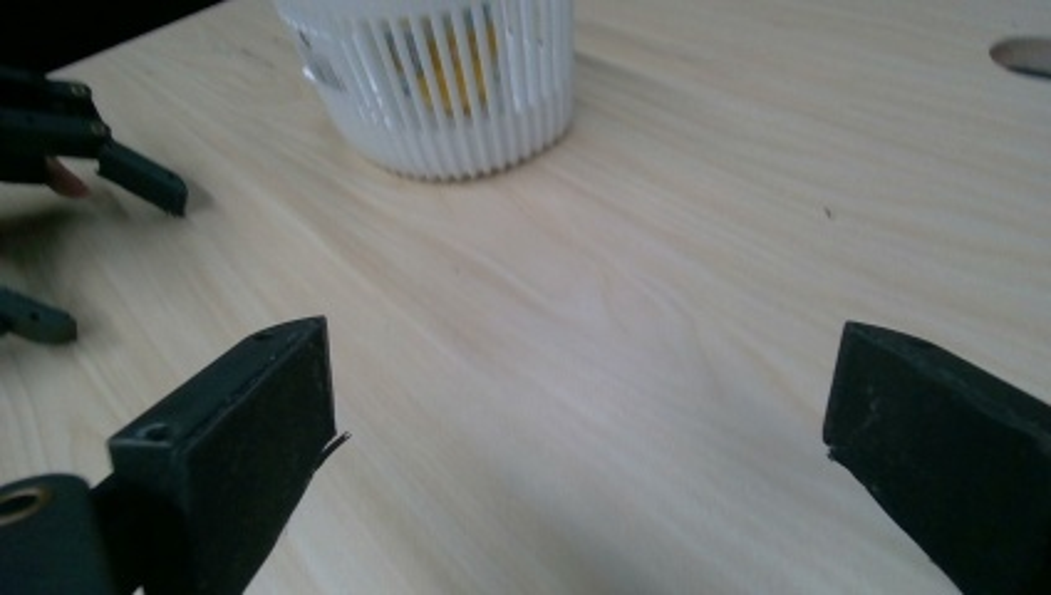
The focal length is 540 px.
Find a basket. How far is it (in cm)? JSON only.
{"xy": [435, 85], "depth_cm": 22.7}
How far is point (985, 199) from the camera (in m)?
0.225
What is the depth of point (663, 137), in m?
0.277
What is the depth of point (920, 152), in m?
0.248
